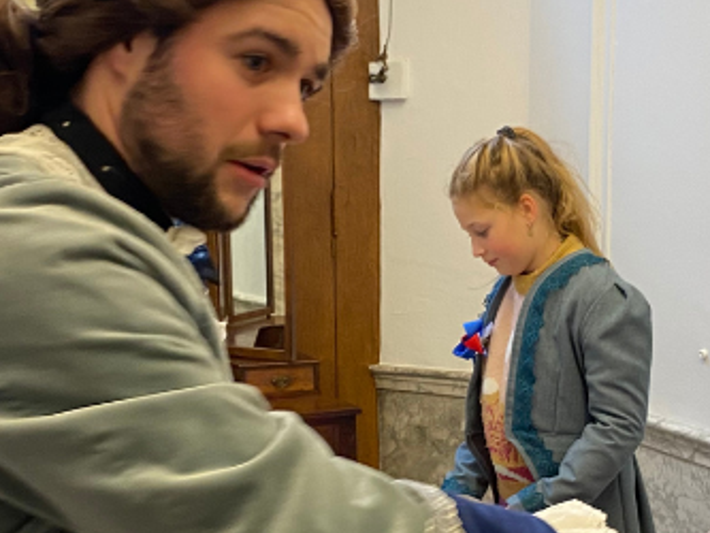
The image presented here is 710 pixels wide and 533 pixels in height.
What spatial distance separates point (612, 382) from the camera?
226 cm

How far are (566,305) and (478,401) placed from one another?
1.16 ft

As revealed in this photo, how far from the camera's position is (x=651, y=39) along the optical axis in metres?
3.24

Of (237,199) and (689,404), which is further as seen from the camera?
(689,404)

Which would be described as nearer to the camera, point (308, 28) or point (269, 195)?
point (308, 28)

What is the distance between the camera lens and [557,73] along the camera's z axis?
3.63 metres

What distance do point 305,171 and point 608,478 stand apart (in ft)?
6.57

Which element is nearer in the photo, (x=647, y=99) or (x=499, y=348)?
(x=499, y=348)

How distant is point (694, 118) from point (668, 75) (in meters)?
0.16

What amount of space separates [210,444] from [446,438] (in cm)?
336

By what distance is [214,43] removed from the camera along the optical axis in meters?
0.91

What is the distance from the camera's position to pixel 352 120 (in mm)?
4018

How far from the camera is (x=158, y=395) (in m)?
0.68

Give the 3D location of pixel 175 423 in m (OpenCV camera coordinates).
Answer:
(-0.10, 0.09, 0.68)

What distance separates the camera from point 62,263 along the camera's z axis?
71cm

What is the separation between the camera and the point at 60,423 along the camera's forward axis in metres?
0.68

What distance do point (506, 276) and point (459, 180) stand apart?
0.26 m

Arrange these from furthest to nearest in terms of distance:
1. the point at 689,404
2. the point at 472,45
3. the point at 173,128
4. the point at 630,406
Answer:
1. the point at 472,45
2. the point at 689,404
3. the point at 630,406
4. the point at 173,128

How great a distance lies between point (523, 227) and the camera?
2380 millimetres

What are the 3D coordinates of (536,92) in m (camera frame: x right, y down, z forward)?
(0.57, -0.55, 3.73)

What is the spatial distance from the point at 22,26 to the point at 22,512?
0.43 m

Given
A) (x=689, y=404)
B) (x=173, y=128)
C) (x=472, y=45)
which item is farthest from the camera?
(x=472, y=45)

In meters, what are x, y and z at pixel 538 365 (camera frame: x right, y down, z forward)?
(0.37, 0.20, 2.36)
